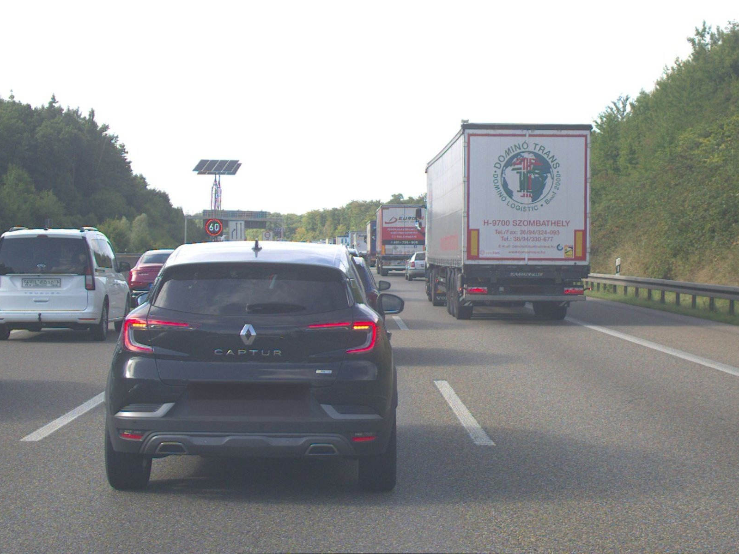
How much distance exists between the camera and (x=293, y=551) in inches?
318

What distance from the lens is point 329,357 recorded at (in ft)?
29.7

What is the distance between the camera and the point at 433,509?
30.4ft

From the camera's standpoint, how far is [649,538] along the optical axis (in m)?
8.44

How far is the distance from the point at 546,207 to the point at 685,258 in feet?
92.6

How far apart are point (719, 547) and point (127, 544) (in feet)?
10.1

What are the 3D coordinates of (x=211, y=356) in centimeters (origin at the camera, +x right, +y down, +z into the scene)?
(-90, 45, 906)

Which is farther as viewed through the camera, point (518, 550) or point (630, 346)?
point (630, 346)

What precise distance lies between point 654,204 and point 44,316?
5274 cm

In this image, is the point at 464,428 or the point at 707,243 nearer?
the point at 464,428

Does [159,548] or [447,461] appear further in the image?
[447,461]

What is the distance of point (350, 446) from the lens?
9.08m

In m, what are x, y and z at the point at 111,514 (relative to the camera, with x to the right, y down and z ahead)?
(-1.47, 1.34, 8.99)

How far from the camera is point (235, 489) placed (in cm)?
974

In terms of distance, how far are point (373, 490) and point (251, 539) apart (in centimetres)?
104

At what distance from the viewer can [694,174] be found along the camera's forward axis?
7515cm

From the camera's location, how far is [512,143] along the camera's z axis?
31.1 metres

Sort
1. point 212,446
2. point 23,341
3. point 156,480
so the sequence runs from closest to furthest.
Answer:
1. point 212,446
2. point 156,480
3. point 23,341

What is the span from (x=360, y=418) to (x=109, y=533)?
1.58 meters

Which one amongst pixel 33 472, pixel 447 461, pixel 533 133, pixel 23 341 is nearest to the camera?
pixel 33 472

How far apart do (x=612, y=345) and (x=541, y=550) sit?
57.4 feet

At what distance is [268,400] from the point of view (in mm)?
9046

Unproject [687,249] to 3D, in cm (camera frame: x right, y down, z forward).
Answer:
(1172, -103, 5847)
